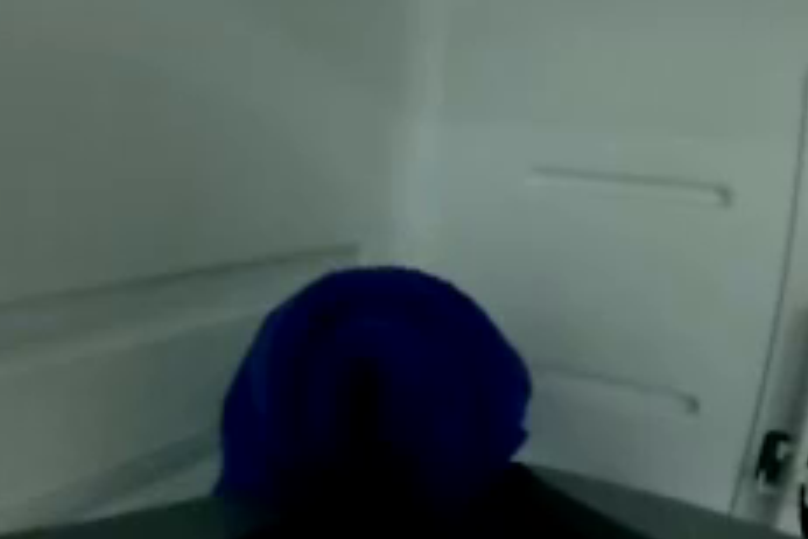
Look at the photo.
Query: Would a 7 centimeters slot accommodate the bunched blue cloth at (x=365, y=365) widthwise? True or false?
Result: true
Query: i need the depth for the bunched blue cloth at (x=365, y=365)
Reply in plain English.
Result: Approximately 9.8 centimeters.
